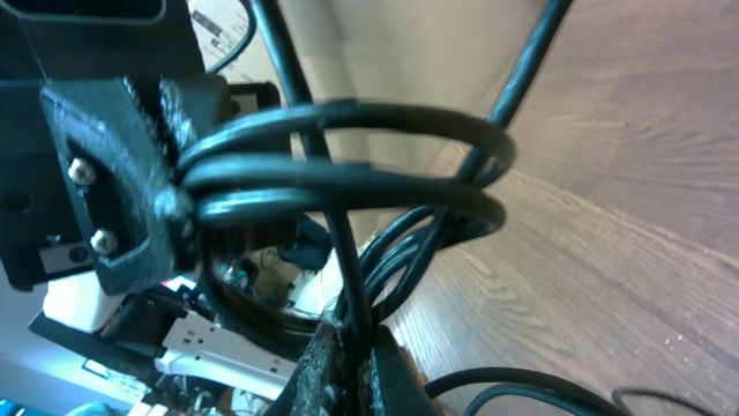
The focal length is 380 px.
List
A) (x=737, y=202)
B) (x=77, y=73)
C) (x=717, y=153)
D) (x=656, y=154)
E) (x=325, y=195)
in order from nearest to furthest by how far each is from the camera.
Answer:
1. (x=325, y=195)
2. (x=77, y=73)
3. (x=737, y=202)
4. (x=717, y=153)
5. (x=656, y=154)

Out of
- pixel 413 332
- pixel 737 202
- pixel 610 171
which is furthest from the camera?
pixel 413 332

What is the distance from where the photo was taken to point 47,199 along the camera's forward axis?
123 mm

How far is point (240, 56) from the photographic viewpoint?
0.85 metres

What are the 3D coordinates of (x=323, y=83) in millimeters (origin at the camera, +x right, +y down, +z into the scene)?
(-100, -289, 887)

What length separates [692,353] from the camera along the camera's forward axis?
0.32 metres

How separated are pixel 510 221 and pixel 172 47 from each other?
0.57 meters

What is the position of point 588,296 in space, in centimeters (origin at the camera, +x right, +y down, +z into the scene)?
(25.5, 10.4, 42.7)

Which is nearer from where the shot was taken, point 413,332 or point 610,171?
point 610,171

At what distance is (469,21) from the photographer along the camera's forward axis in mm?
906

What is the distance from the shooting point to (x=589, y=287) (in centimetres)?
43.2

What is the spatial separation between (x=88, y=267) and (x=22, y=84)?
63 mm

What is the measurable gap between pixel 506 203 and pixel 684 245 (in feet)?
0.93

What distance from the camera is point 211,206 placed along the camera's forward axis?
0.07 meters

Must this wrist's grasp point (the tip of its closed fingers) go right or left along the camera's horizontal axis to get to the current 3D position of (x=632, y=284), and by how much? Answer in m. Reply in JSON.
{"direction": "right", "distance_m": 0.281}

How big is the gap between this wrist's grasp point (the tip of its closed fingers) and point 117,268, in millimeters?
73

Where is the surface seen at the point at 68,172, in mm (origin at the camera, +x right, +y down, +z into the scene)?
(-86, -10, 107)

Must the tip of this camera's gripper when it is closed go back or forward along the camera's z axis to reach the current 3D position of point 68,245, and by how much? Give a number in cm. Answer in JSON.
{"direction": "forward", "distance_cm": 3.4}

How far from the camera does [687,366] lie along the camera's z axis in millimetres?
319

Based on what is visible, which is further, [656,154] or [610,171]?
[610,171]

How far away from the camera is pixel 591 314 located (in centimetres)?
41.1

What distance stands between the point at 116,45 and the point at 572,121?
66.0cm

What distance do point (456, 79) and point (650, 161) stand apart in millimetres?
576

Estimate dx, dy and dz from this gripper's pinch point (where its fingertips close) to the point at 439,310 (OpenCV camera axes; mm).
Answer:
(123, 140, 535)

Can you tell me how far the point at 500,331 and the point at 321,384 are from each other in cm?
49.5

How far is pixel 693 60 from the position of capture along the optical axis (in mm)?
488
